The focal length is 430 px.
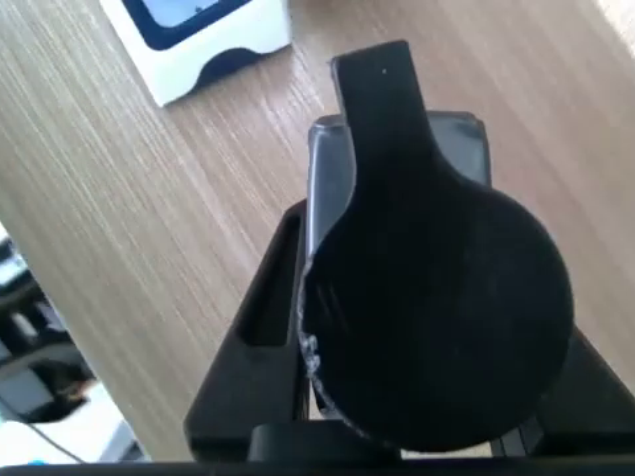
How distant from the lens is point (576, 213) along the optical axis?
0.323 m

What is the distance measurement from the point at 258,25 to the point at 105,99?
12.1cm

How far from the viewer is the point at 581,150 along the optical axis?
0.329 metres

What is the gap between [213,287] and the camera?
0.995ft

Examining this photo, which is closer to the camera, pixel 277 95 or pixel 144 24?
pixel 144 24

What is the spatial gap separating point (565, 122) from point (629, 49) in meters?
0.071

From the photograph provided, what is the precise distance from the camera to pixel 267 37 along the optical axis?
0.308m

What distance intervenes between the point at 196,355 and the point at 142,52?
198 millimetres

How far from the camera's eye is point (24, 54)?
0.314 metres

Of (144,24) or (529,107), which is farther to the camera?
(529,107)

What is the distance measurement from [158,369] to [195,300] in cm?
5.1

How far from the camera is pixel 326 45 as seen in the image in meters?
0.329

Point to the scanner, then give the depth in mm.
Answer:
(200, 40), 281 mm

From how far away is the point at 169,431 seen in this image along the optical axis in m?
0.293

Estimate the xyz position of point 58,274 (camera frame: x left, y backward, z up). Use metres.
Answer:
(0.171, -0.298, -0.024)

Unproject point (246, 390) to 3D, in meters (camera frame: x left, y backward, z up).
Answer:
(0.012, -0.075, -0.026)

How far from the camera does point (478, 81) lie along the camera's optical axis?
331 millimetres
